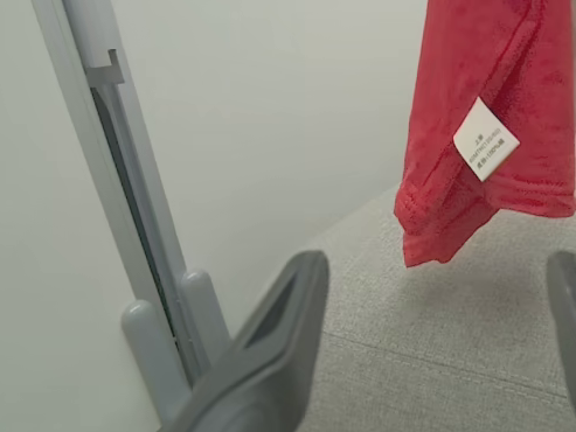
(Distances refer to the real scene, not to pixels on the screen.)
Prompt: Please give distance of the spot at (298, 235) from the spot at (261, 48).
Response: 0.272 metres

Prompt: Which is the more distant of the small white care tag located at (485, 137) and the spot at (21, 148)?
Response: The spot at (21, 148)

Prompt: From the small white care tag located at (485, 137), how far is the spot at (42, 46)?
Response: 0.486 metres

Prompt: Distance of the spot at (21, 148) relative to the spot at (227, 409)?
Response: 0.575 metres

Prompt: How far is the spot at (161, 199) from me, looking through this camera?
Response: 0.717 metres

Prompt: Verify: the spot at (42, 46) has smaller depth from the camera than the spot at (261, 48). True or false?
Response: True

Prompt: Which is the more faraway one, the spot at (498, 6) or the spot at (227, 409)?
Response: The spot at (498, 6)

